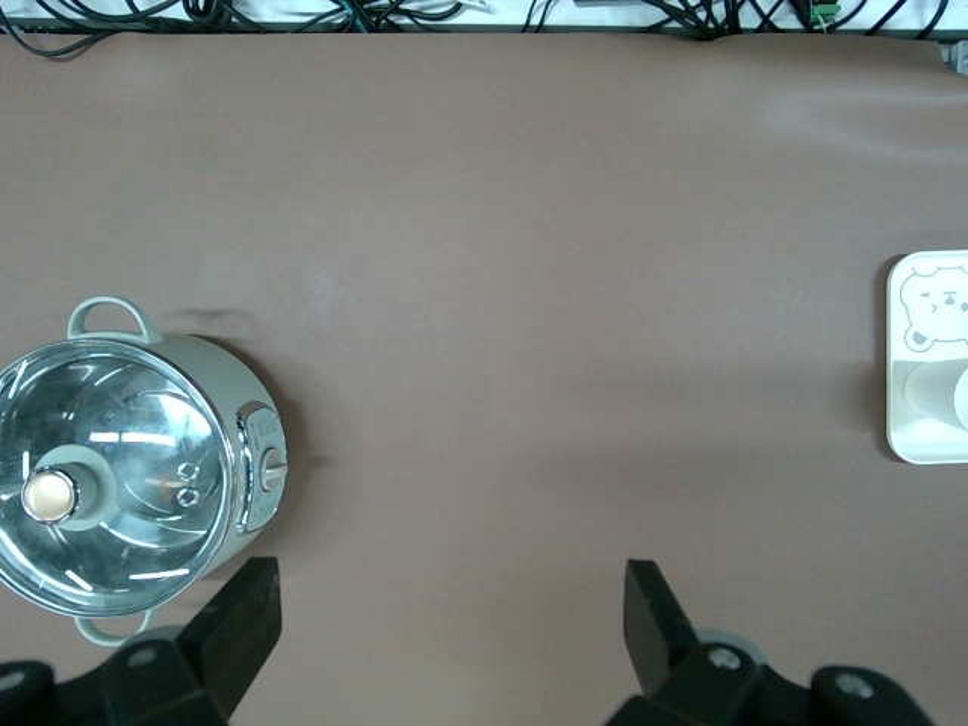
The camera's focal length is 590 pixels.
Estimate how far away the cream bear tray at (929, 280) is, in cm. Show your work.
Physical size ≈ 22.1 cm
Opposite edges: (927, 251), (927, 463)
Size in pixels = 463 - 251 = 212 px
Depth = focal length · physical size / size in pixels = 590 · 22.1 / 212 = 61.5 cm
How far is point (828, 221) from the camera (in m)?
0.608
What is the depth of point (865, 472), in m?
0.619
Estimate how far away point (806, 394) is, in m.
0.616
